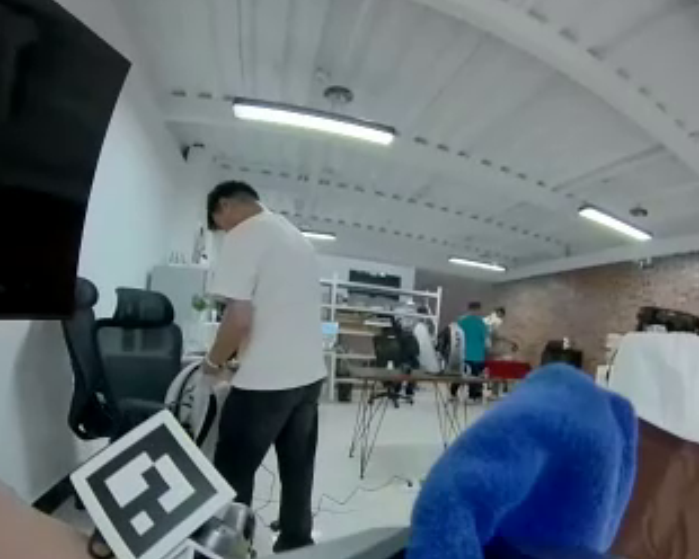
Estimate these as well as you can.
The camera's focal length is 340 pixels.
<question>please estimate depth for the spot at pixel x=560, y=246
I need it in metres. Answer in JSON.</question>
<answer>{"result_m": 4.74}</answer>
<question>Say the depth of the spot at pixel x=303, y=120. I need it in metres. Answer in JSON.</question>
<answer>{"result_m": 2.54}</answer>
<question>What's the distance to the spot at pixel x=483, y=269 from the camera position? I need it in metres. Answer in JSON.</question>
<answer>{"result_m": 5.26}</answer>
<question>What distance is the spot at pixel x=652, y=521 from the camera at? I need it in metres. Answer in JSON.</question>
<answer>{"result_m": 0.45}</answer>
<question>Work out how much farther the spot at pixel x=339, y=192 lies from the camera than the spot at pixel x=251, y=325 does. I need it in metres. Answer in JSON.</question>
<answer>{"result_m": 3.43}</answer>
